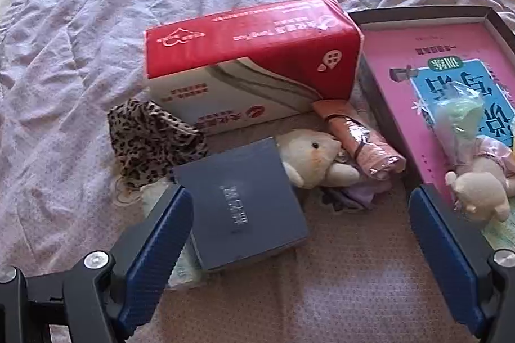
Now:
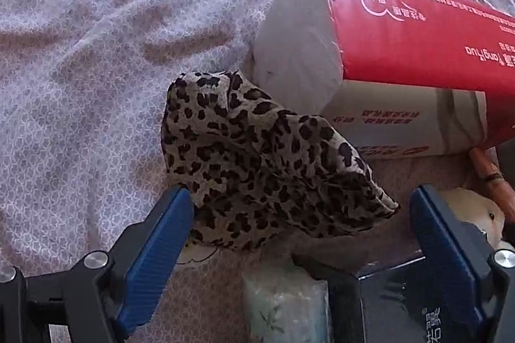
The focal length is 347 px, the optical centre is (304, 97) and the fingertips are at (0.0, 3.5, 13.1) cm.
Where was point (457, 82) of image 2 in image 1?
[220, 58]
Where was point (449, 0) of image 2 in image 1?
[231, 15]
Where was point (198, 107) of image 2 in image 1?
[118, 119]
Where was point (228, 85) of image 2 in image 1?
[127, 104]
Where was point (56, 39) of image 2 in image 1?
[60, 114]
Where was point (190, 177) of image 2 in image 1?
[125, 156]
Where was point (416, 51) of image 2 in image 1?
[191, 53]
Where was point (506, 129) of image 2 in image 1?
[314, 76]
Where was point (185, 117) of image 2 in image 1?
[114, 126]
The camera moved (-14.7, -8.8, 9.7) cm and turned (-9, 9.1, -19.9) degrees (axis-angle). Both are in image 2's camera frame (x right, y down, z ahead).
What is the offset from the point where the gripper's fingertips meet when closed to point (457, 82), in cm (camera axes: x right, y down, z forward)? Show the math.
Match in image 1: (220, 58)
Lens distortion: large, but it has little effect on this depth
With the camera's turn undone = (220, 58) rotated by (9, -9.1, 19.9) degrees = (186, -40)
Shift in x = 186 - 457 = -271 px
Pixels from centre = 186 - 304 = -118 px
Depth = (focal length * move right - pixels from centre * move ahead) / shift = (347 * (-14.7) - (-118) * 9.7) / (-271) = (-5100.9 - (-1144.6)) / (-271) = -3956.3 / (-271) = 14.6 cm
Right of the camera ≈ 6.9 cm
Down from the camera ≈ -0.7 cm
Offset = (right, down, depth) - fingertips = (6.9, -0.7, 14.6) - (0.0, 3.5, 13.1) = (6.9, -4.2, 1.5) cm
Would closing now pinch that exact spot? no
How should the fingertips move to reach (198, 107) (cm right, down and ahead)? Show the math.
Match in image 1: (118, 119)
Lens distortion: too large to triangulate
Depth ≈ 13.9 cm
Right of the camera ≈ -4.4 cm
Down from the camera ≈ 0.4 cm
Offset = (right, down, depth) - fingertips = (-4.4, 0.4, 13.9) - (0.0, 3.5, 13.1) = (-4.4, -3.1, 0.8) cm
Would closing now pinch that exact spot? no
